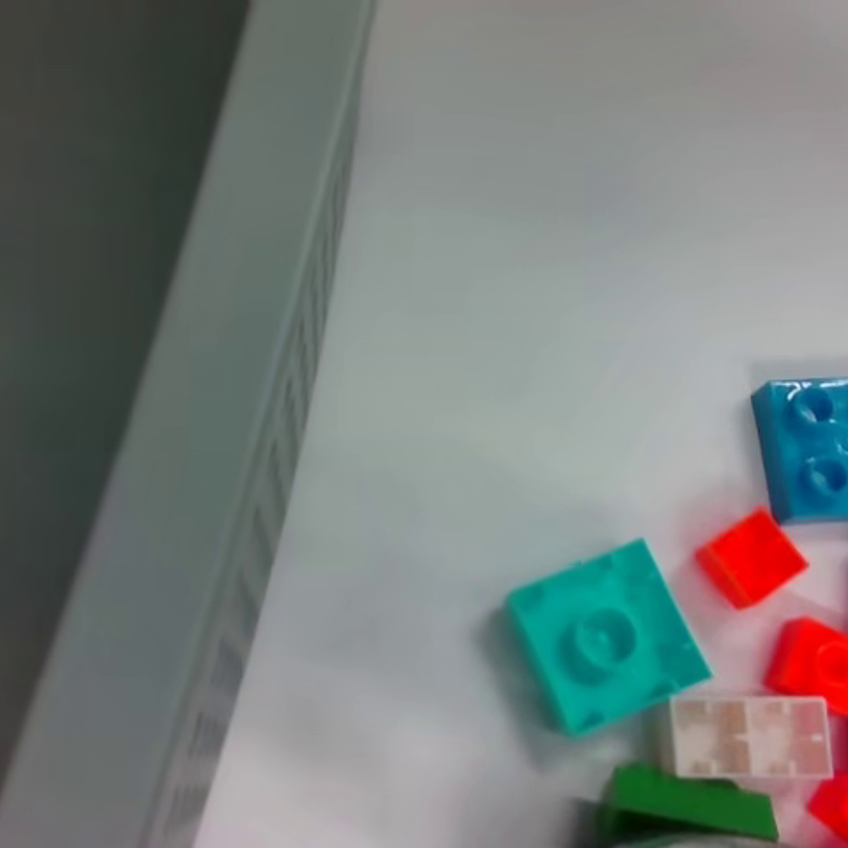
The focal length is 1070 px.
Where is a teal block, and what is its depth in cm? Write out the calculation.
Position in the image: (606, 633)
Edge pixels: (530, 672), (676, 604)
Size in pixels = √((676 − 530)² + (672 − 604)²) = 161 px
Actual size ≈ 3.3 cm
Distance from the camera = focal length × actual size ÷ size in pixels = 1070 × 3.3 ÷ 161 = 21.9 cm
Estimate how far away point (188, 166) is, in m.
0.257
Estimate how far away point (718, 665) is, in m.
0.231
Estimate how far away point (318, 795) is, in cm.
22.2
